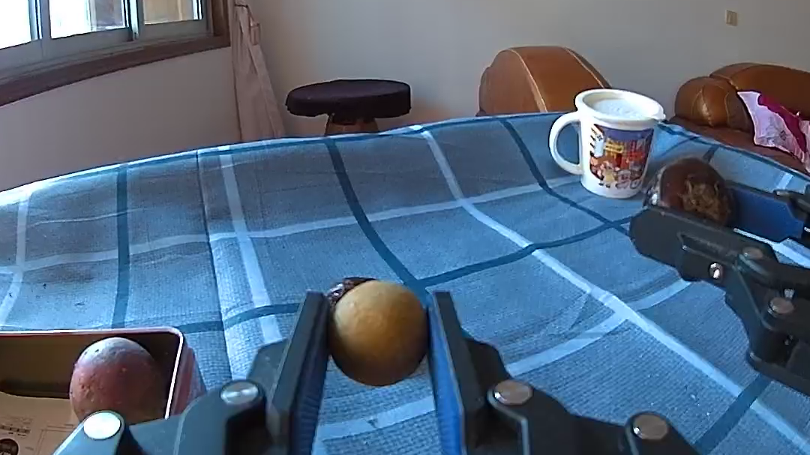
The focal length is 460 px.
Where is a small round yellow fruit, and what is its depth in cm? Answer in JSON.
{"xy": [378, 333], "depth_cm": 10.4}
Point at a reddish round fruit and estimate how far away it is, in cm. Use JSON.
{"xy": [115, 378], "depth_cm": 16.3}
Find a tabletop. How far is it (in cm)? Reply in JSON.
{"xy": [256, 231], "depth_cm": 37.5}
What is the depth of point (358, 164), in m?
0.444
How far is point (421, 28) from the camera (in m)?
2.389
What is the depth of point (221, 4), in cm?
212.2
